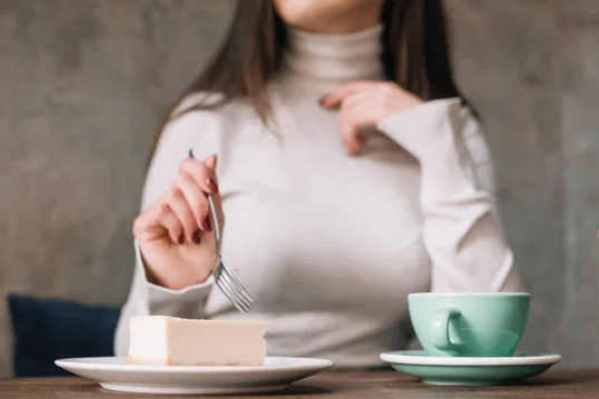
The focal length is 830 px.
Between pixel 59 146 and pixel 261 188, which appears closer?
pixel 261 188

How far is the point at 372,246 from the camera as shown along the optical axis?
137cm

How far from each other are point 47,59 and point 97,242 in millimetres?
382

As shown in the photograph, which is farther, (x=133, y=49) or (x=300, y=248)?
(x=133, y=49)

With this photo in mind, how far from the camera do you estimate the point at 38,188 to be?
5.36ft

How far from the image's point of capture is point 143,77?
1722 mm

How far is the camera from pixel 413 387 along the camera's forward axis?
2.41 ft

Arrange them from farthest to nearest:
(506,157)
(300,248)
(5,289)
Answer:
1. (506,157)
2. (5,289)
3. (300,248)

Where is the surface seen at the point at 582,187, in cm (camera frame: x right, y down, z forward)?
(67, -3, 197)

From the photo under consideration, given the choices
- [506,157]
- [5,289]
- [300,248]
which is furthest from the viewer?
[506,157]

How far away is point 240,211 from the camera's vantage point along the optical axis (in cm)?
137

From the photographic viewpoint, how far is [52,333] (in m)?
1.45

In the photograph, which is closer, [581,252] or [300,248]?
[300,248]

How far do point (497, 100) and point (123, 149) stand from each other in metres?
0.86

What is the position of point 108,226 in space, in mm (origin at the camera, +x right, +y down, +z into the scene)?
(-382, 53, 1668)

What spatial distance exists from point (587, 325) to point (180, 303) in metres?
1.25

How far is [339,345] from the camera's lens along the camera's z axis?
1334 mm

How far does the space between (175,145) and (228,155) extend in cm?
10

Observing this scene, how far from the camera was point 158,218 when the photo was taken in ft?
2.98

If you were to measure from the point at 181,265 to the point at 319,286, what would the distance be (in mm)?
403

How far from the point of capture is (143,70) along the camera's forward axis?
1722 mm

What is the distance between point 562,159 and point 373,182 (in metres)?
0.74

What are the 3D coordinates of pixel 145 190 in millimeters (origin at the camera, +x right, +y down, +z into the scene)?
(-264, -15, 1425)
